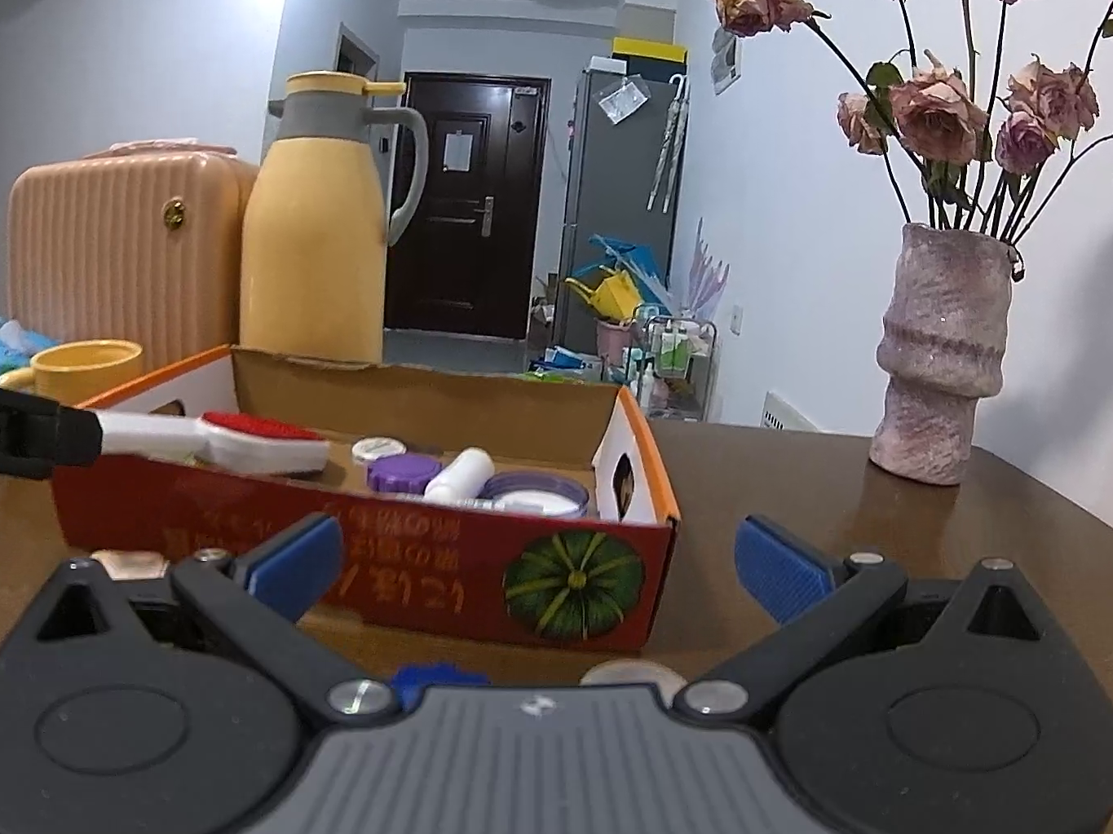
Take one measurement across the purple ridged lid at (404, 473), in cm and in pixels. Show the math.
True span ≈ 4.5 cm
Edge pixels: (368, 471), (435, 475)
Span in pixels = √((435 − 368)² + (475 − 471)²) = 67 px
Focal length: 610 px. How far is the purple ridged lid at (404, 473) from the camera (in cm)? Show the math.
Depth = focal length × true span ÷ span in pixels = 610 × 4.5 ÷ 67 = 41.0 cm
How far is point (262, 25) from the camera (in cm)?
232.0
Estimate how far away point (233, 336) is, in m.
0.522
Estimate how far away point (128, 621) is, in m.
0.060
